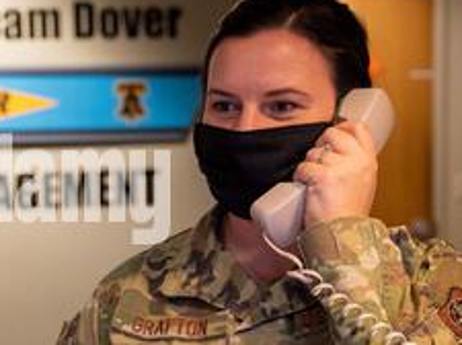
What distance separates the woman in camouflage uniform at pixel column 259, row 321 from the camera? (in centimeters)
135.3 cm
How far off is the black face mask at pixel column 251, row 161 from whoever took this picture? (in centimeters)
134.6 cm
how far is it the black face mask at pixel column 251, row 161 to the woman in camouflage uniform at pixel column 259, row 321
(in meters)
0.158 m
